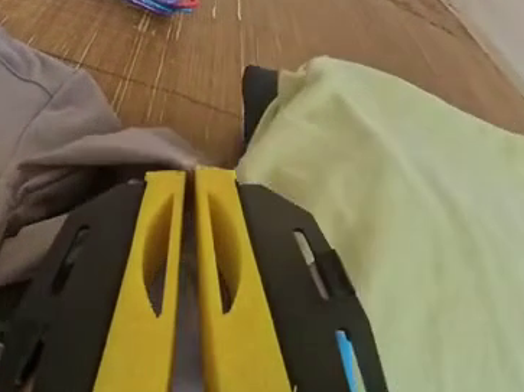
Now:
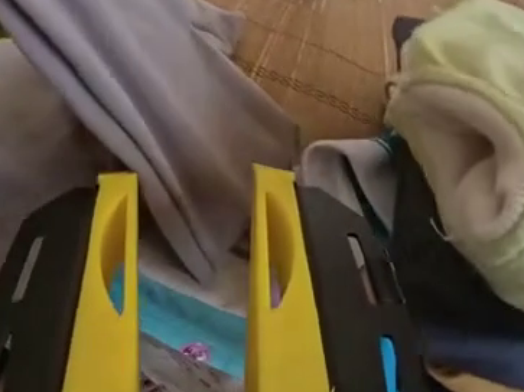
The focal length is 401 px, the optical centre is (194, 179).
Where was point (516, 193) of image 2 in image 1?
moved
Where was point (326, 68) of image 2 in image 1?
[179, 117]
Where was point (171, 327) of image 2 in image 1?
out of view
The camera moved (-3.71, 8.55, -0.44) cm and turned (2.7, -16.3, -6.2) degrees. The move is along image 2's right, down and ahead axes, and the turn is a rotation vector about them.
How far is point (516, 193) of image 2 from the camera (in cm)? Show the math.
Match in image 1: it moved, so can't triangulate
Depth ≈ 9.8 cm
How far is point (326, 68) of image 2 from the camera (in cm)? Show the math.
Match in image 1: (179, 117)
Lens distortion: too large to triangulate
Depth ≈ 44.4 cm
